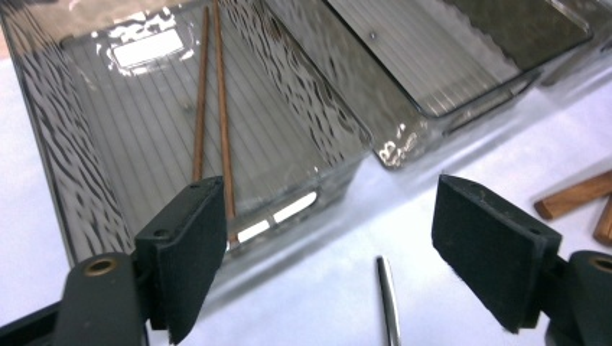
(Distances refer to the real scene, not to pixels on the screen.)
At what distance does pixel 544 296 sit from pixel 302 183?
10.8 cm

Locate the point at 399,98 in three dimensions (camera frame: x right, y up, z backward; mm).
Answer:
(57, 46, -191)

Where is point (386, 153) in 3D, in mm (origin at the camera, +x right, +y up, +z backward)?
(60, 15, -236)

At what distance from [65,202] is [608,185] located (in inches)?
14.02

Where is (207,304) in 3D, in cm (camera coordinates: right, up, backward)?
(-6.3, -8.5, -20.0)

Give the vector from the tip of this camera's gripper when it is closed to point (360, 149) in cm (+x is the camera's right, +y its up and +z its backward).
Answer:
(2.2, 2.1, -6.9)

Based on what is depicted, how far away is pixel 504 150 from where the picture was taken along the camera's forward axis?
26.2 centimetres

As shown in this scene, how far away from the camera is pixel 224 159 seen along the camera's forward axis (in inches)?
9.43

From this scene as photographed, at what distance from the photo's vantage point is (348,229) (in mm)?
226

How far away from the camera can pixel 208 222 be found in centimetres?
8.5

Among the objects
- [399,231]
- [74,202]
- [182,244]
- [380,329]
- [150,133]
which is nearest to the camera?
[182,244]

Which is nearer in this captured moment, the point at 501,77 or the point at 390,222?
the point at 390,222

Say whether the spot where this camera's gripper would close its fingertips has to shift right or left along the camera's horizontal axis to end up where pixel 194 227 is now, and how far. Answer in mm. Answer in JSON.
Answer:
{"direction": "left", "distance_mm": 36}

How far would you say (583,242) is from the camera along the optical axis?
0.759 feet

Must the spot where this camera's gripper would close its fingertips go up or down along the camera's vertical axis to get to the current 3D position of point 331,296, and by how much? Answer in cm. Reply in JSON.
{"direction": "down", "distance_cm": 7.4}

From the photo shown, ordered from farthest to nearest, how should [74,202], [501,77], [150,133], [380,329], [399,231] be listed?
[501,77]
[150,133]
[399,231]
[380,329]
[74,202]

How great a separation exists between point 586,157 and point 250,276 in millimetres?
293

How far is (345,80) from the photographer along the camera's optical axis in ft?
0.778

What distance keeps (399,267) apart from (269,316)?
0.307 ft

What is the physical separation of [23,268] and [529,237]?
274mm

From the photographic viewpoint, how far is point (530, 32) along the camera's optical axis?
248mm

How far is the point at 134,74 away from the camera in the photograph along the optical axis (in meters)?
0.274

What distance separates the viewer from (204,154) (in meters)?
0.244

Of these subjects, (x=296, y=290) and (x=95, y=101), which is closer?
(x=296, y=290)

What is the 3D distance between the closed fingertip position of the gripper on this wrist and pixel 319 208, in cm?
11.1

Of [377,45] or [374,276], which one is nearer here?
[374,276]

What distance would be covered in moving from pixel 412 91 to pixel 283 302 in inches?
8.18
